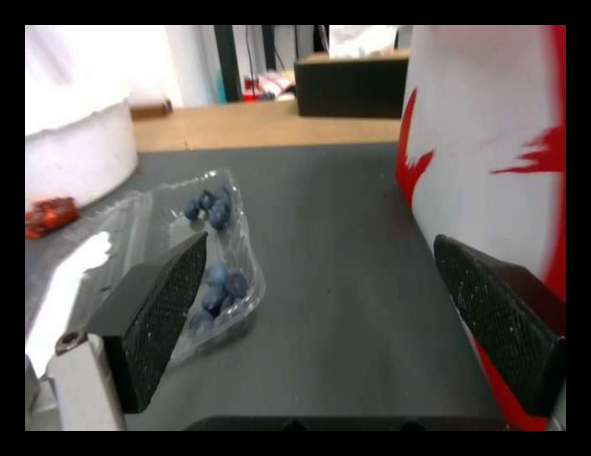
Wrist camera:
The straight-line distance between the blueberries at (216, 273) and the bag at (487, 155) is 19.2 centimetres.
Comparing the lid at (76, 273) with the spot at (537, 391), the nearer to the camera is the spot at (537, 391).
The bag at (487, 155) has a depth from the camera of 13.5 centimetres.
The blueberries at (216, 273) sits 22.4 centimetres from the camera.
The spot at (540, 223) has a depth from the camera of 11.1 centimetres.
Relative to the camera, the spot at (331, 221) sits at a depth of 30.4 centimetres.
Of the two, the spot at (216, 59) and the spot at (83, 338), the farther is the spot at (216, 59).
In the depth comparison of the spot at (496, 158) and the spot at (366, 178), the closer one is the spot at (496, 158).
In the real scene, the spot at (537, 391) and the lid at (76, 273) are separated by 30.8 centimetres, point to point.
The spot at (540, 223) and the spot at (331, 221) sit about 20.3 centimetres from each other.
